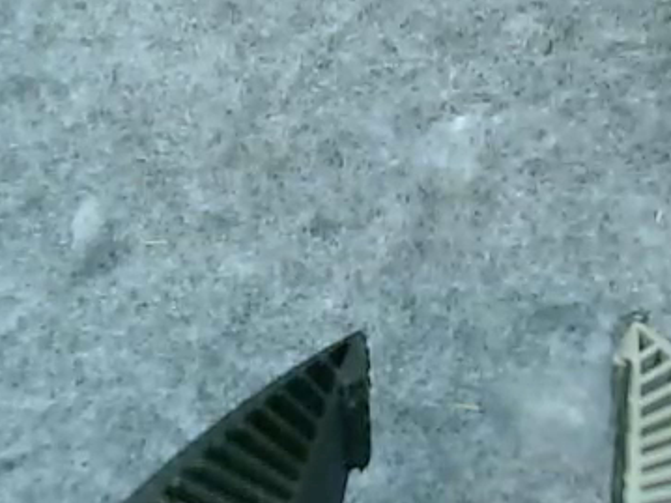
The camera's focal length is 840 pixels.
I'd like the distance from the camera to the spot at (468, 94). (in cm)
~13.6 cm
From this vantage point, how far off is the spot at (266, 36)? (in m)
~0.145 m
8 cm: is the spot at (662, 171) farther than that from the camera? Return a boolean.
true
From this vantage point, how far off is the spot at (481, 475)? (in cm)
~13.3 cm
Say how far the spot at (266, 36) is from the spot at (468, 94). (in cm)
~3.6 cm
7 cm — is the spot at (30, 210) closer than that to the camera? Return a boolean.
false
